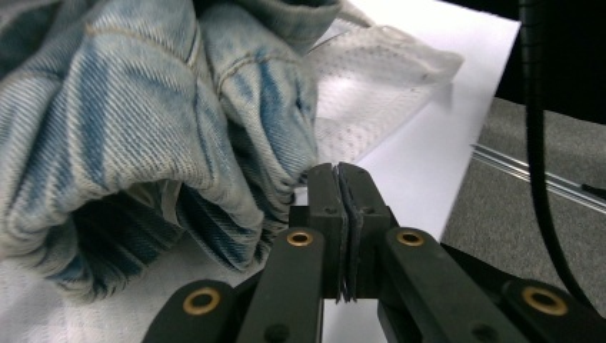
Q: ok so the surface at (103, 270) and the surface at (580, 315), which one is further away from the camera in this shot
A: the surface at (103, 270)
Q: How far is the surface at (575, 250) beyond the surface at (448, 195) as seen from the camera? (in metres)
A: roughly 0.734 metres
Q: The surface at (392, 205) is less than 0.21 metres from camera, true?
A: yes
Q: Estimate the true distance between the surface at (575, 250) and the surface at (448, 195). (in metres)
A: roughly 1.048 metres
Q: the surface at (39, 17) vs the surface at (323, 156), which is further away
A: the surface at (323, 156)
